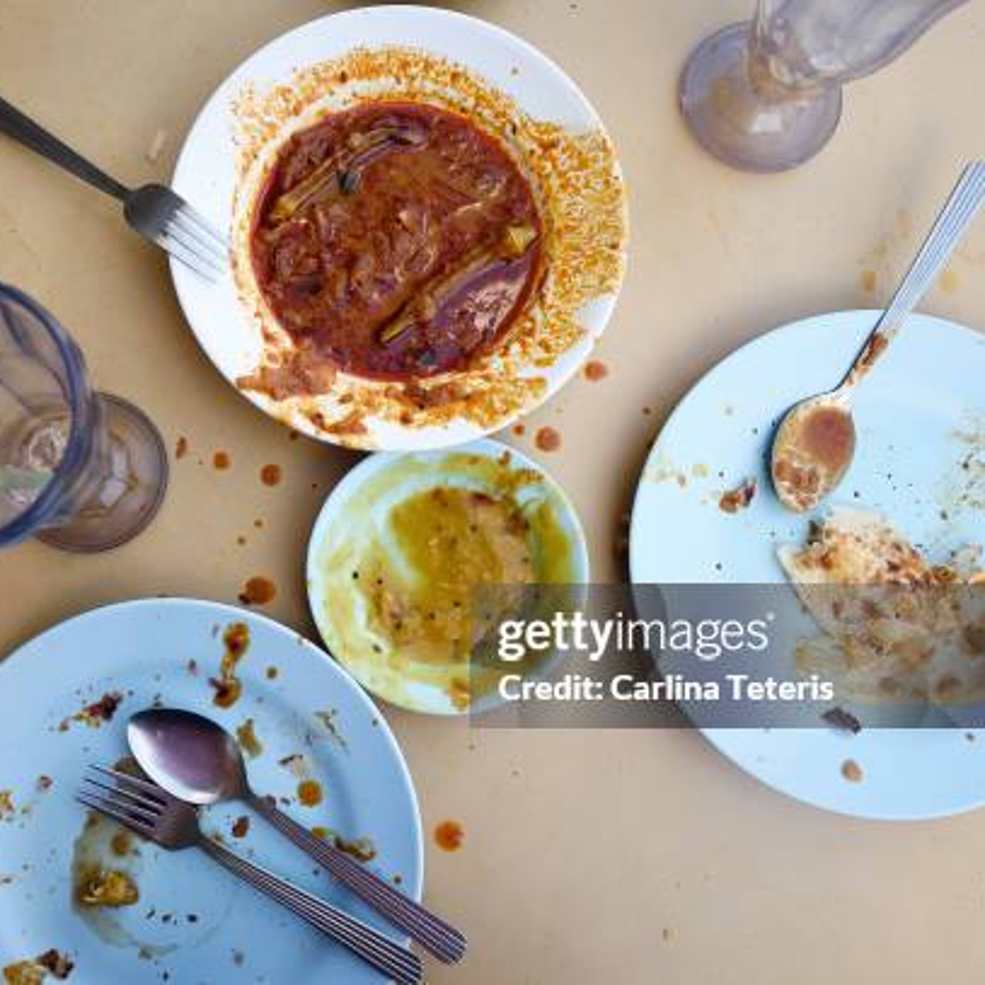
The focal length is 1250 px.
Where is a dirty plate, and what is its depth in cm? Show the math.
Position in the image: (901, 473)
Edges: (848, 313), (911, 816)
Apparent size = sqrt((911 - 848)^2 + (816 - 313)^2) = 507 px
Actual size ≈ 23.7 cm
Distance from the camera = focal length * actual size / apparent size = 1250 * 23.7 / 507 = 58.4 cm
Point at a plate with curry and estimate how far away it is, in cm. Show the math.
Position in the image: (436, 569)
Edges: (342, 664), (538, 468)
Apparent size = sqrt((538 - 342)^2 + (664 - 468)^2) = 277 px
Actual size ≈ 12.9 cm
Distance from the camera = focal length * actual size / apparent size = 1250 * 12.9 / 277 = 58.2 cm
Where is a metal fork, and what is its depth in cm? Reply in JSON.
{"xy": [136, 202], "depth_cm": 55.8}
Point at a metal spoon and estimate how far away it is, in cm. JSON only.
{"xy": [831, 412], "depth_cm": 58.3}
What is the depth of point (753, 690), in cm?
57.7
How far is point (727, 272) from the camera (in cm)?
60.7
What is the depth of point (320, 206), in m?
0.588
